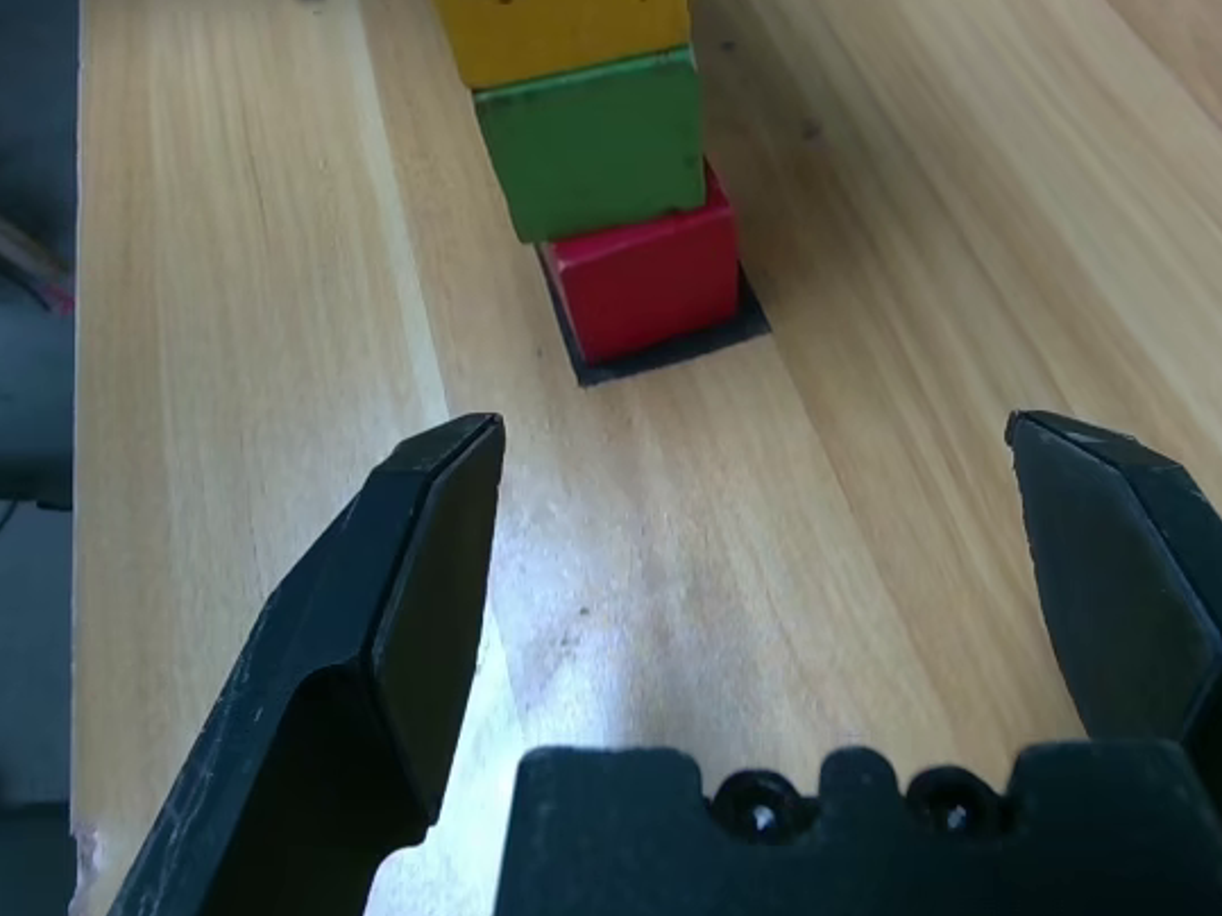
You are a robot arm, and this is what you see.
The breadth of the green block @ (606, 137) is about 0.040 metres.
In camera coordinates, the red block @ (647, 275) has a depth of 0.192 metres.
